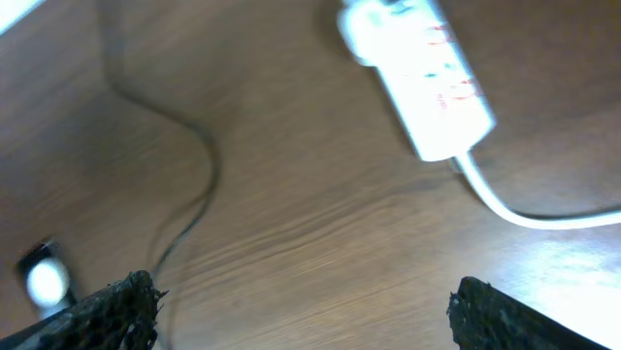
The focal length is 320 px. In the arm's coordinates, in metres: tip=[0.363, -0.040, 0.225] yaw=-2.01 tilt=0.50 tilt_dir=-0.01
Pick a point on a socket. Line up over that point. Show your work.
Socket: pixel (427, 87)
Spot straight below the gripper: (359, 212)
Error right in the image: about 0.064 m
Error up in the image: about 0.118 m
Image right, in the arm's axes = (cos(yaw), sin(yaw)) = (cos(-2.01), sin(-2.01)) = (-0.425, -0.905)
Image up, in the arm's axes = (-sin(yaw), cos(yaw)) = (0.905, -0.425)
Move = error right * image right + error up * image up = 0.064 * (-0.425, -0.905) + 0.118 * (0.905, -0.425) = (0.080, -0.108) m
New position = tip + move = (0.363, -0.040) + (0.080, -0.108) = (0.443, -0.148) m
Distance to move = sqrt(0.080^2 + (-0.108)^2) = 0.134 m
Lined up to begin with (within 0.02 m)? 0.134 >= 0.02, so no
